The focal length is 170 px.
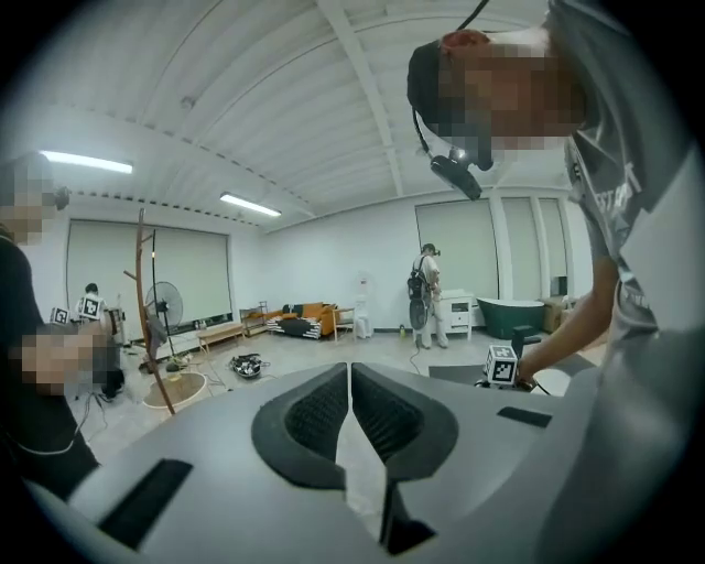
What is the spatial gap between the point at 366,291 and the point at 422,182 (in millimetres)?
2376

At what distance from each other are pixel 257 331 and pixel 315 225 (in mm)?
2929

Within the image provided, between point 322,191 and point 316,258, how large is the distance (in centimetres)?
148.0

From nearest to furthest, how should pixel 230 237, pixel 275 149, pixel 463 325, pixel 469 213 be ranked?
pixel 275 149
pixel 463 325
pixel 469 213
pixel 230 237

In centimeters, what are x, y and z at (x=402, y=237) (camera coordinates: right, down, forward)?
(103.9, -88.0, 314.0)

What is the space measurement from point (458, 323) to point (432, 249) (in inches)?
52.01

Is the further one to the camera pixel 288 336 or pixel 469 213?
pixel 288 336

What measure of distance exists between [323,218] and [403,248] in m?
1.911

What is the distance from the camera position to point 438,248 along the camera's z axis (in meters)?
3.001

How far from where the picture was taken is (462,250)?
2.857 meters

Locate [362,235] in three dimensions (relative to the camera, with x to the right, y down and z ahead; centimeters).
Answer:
(27.0, -97.3, 337.7)

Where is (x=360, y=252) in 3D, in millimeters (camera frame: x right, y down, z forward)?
(223, -604, 3409)

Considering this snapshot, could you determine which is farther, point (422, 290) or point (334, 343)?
point (334, 343)

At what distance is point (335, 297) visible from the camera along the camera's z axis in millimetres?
3652

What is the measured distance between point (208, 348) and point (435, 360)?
4128 millimetres

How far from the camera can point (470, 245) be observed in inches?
109.88

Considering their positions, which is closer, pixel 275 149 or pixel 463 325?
pixel 275 149

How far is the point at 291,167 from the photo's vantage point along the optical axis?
6.742 ft

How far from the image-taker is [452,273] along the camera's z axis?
116.04 inches

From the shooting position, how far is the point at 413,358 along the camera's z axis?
2.125m

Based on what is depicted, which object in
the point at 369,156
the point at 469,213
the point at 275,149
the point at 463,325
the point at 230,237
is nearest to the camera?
the point at 275,149

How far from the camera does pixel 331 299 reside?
3.694 metres

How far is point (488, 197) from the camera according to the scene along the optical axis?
2547mm
